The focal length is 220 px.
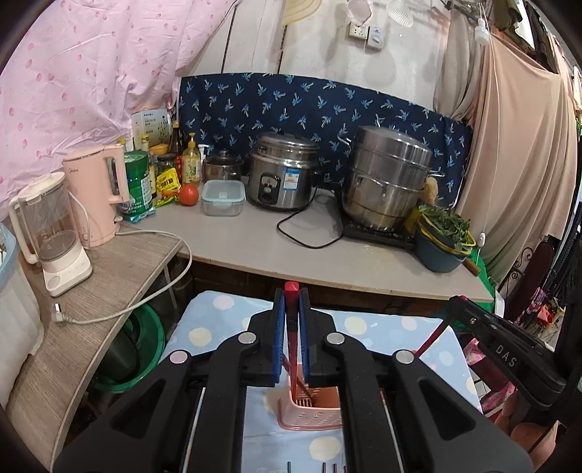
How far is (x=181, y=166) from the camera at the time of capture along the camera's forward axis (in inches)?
32.02

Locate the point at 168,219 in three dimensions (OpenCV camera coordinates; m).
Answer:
(-0.401, -0.053, 0.649)

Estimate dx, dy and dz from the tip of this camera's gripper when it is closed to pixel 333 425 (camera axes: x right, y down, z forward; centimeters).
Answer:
(6.5, 26.3, 12.2)

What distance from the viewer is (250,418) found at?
26.4 centimetres

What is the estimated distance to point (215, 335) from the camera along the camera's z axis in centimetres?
39.6

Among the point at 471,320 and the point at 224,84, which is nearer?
the point at 471,320

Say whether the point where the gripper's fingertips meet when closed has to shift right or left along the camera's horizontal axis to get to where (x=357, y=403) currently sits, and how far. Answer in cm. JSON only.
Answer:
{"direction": "right", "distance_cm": 1.6}

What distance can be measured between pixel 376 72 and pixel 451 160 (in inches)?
21.69

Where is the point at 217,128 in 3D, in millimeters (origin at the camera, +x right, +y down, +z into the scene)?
(-356, -520, 949)

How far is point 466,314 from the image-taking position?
0.460 feet

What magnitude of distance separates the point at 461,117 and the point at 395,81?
383 millimetres

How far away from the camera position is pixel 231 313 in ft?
1.484

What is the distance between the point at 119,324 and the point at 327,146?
984 millimetres

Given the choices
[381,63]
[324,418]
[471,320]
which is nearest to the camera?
[471,320]

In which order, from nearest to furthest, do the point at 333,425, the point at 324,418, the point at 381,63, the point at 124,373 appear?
1. the point at 324,418
2. the point at 333,425
3. the point at 124,373
4. the point at 381,63

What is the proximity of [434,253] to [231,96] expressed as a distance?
3.389ft

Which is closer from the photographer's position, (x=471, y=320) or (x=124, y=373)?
(x=471, y=320)

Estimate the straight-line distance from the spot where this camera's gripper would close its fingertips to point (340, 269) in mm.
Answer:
480

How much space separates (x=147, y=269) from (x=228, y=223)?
1.045ft

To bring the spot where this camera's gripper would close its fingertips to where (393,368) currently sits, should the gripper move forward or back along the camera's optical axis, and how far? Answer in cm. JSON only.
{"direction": "back", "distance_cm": 7.7}

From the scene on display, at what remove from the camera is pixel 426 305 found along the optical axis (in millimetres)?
724

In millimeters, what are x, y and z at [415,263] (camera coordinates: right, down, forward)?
(422, 94, 674)

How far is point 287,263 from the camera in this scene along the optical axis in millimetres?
571

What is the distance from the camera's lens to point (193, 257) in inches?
21.03

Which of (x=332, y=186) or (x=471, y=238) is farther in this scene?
(x=332, y=186)

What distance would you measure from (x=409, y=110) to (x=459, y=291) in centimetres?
78.6

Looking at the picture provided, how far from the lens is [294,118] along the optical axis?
0.881 m
